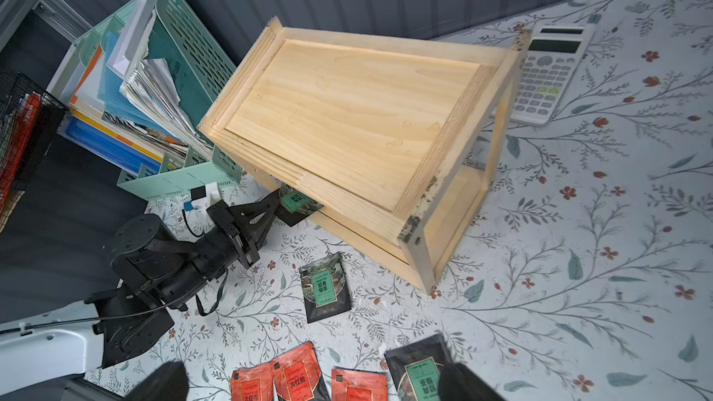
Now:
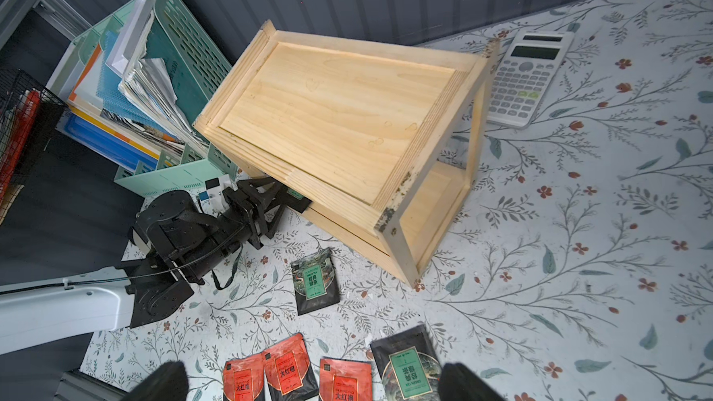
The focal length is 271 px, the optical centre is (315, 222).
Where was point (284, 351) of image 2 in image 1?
[294, 361]
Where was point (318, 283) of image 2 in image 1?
[328, 289]
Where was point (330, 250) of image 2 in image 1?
[340, 255]
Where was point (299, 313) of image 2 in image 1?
[309, 320]
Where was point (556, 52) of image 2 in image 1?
[576, 45]
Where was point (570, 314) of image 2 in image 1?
[600, 323]
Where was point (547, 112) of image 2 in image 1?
[568, 108]
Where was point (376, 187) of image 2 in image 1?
[396, 192]
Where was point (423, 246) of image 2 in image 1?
[439, 251]
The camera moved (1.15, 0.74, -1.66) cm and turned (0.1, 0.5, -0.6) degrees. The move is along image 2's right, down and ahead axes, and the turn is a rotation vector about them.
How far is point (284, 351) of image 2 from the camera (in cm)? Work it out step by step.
Same point in image 1: (294, 361)
Lens distortion: small, but non-square pixels can throw off triangulation
Estimated depth ≈ 43.9 cm
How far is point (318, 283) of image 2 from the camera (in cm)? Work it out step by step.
Same point in image 1: (328, 289)
Lens distortion: small
With the camera's turn undone = (328, 289) rotated by (-0.1, -0.5, 0.6) degrees = (325, 290)
Shift in x = 325 - 318 = 7 px, too small to triangulate
Estimated depth ≈ 45.9 cm
